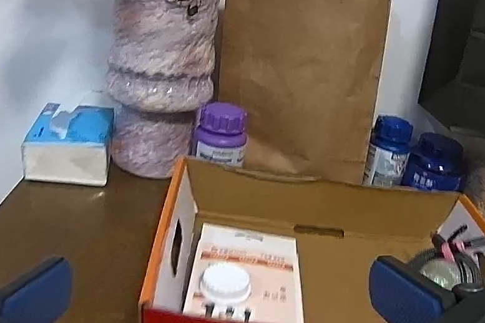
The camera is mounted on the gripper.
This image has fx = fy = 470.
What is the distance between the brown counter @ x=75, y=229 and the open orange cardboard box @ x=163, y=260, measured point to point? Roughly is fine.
16 cm
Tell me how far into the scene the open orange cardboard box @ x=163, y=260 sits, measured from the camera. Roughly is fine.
33 cm
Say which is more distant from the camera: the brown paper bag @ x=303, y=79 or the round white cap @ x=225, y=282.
The brown paper bag
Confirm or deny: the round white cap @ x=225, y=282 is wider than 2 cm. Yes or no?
Yes
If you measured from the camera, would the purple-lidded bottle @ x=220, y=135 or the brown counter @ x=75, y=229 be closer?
The brown counter
